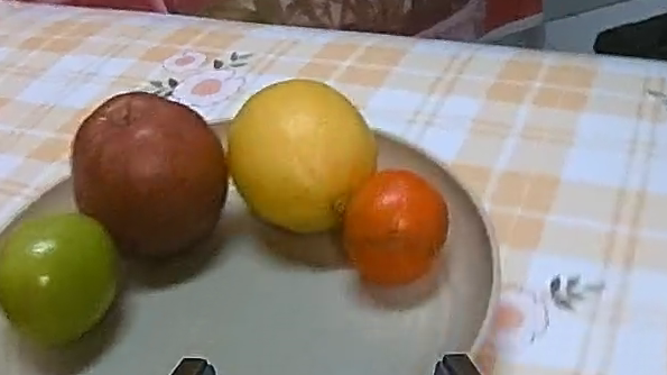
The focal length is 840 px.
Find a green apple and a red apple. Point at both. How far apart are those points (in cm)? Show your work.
Green apple: pixel (54, 274), depth ≈ 27.8 cm
Red apple: pixel (151, 170), depth ≈ 30.1 cm
Offset in the image plane ≈ 4.7 cm
Depth offset = 30.1 − 27.8 = 2.3 cm
Straight-line distance = √(offset in the image plane² + depth offset²) = √(4.7² + 2.3²) = 5.2 cm
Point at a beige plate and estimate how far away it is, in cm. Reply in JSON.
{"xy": [275, 372], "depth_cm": 27.7}
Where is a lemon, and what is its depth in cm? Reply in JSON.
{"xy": [300, 156], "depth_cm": 30.5}
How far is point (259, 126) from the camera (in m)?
0.315
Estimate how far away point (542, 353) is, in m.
0.272
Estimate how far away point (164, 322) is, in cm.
30.1
